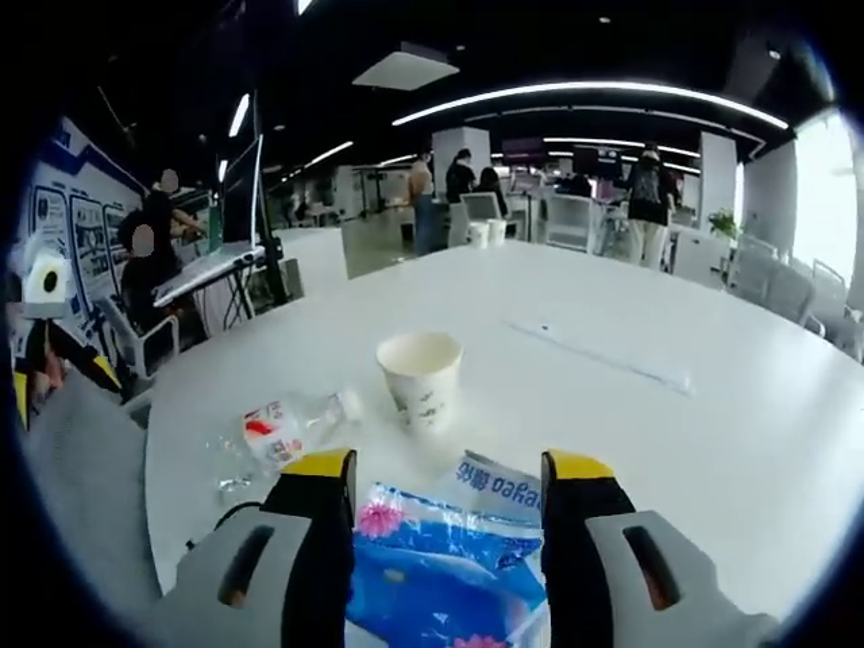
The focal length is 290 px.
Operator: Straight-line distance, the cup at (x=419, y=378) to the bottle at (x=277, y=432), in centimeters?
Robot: 13.2 cm
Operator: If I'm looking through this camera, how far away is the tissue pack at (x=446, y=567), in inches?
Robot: 4.5 in
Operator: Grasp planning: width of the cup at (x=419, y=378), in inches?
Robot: 2.3 in
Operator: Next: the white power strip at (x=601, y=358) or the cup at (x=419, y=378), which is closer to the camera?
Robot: The cup
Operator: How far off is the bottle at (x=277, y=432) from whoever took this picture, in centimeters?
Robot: 19.8 cm
